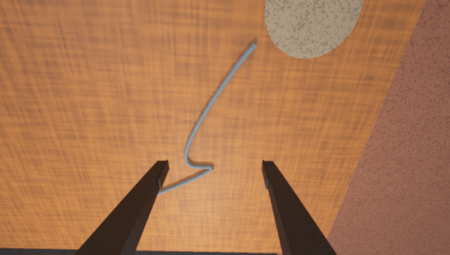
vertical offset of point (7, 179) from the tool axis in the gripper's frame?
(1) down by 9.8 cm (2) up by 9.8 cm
1
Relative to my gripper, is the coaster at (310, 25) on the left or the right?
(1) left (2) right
2
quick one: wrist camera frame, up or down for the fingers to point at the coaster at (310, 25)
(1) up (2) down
1
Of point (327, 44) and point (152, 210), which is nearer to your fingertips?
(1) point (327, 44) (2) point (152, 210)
1
